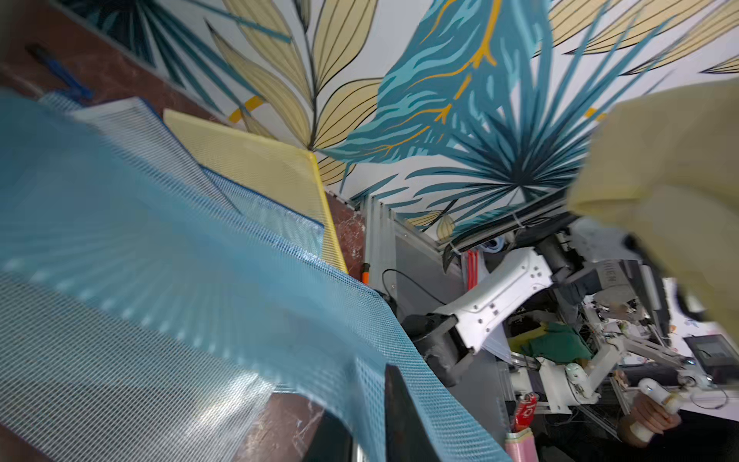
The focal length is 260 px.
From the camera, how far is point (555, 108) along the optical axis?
434 millimetres

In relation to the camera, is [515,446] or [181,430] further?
[515,446]

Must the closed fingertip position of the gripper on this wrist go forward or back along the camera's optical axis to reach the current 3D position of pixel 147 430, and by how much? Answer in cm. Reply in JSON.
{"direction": "forward", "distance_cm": 12.6}

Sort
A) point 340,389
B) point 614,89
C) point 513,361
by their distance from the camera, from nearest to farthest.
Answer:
point 340,389 < point 614,89 < point 513,361

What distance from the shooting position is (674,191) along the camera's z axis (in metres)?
0.101

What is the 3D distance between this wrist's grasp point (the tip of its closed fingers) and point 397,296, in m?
0.448

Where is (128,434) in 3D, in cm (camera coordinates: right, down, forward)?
(-19.9, 15.8, 21.3)

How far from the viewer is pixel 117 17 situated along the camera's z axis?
1.158 feet

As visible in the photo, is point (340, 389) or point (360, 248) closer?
point (340, 389)

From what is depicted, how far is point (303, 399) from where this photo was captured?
32.5cm

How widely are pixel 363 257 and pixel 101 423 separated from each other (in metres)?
0.380

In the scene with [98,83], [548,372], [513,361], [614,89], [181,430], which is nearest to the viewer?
[181,430]

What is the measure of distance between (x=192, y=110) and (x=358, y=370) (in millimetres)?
408

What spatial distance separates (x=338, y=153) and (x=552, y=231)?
398 mm

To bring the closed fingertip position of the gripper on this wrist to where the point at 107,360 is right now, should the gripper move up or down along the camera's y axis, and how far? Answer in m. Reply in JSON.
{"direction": "down", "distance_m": 0.054}

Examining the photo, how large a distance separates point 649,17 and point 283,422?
65.8cm

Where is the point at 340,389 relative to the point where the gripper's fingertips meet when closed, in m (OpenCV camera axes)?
(-0.014, 0.025, 0.035)

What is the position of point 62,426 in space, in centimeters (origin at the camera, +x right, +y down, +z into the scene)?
(-22.9, 13.7, 19.3)

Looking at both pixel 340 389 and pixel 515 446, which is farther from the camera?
pixel 515 446

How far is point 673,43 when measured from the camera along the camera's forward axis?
0.355 metres

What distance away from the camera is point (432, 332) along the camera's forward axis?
13.28 inches

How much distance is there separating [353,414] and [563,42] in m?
0.490

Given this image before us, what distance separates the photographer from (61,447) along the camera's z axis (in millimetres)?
189

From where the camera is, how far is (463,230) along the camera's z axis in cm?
71.4

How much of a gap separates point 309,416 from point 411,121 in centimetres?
44.8

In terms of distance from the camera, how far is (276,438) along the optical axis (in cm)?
28.8

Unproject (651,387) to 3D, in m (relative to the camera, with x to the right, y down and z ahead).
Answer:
(0.788, 0.408, 0.715)
